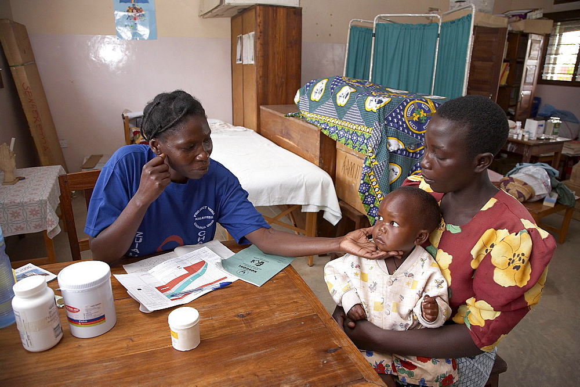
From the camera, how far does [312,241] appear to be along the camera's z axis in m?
1.38

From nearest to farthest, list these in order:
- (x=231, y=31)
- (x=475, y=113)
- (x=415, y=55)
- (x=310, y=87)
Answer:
1. (x=475, y=113)
2. (x=310, y=87)
3. (x=415, y=55)
4. (x=231, y=31)

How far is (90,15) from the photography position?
462cm

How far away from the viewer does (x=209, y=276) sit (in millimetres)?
1216

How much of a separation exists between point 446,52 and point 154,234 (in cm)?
368

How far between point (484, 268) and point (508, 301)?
0.34 ft

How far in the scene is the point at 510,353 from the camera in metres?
2.19

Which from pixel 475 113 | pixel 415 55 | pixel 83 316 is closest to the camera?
pixel 83 316

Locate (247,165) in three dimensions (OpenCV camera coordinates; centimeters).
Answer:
(-33, -22, 289)

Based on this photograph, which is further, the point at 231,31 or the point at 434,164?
the point at 231,31

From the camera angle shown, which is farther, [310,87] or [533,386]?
[310,87]

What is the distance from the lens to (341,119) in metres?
2.74

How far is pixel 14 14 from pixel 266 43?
301 centimetres

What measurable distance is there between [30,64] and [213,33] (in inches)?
88.1

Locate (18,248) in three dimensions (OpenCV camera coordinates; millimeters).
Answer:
(-2372, 479, 3281)

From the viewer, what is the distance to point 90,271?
2.94 ft

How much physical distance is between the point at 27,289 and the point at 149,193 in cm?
48

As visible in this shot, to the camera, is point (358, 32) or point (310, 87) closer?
point (310, 87)

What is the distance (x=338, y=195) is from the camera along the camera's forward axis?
3080mm

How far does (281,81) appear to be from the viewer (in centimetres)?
425

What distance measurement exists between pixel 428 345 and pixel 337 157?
1.97 m

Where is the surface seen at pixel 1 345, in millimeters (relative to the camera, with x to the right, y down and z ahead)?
(-689, 362, 896)

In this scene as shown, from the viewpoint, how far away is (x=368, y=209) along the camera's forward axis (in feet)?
8.46
